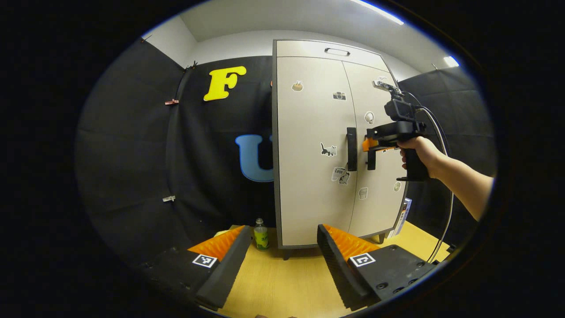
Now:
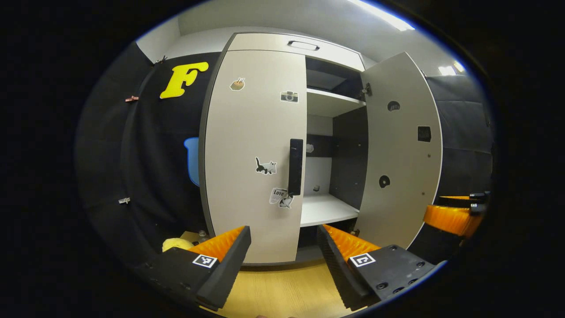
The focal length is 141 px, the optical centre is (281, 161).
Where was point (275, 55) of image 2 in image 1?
[319, 61]
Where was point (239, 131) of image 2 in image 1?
[305, 123]
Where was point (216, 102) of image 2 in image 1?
[282, 101]
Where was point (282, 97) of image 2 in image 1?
[334, 96]
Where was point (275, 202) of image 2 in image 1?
[336, 181]
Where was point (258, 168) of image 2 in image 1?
[323, 152]
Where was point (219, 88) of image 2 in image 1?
[282, 90]
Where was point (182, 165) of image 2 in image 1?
[234, 160]
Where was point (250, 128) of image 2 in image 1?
[314, 121]
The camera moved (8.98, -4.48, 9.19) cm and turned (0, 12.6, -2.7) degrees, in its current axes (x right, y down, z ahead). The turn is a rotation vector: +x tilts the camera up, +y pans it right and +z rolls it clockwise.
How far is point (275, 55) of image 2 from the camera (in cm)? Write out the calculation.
Match in image 1: (319, 61)
Lens distortion: too large to triangulate
Depth by eye: about 31.7 cm
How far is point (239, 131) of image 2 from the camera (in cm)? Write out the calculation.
Match in image 1: (305, 123)
Lens distortion: too large to triangulate
Depth by eye: about 32.0 cm
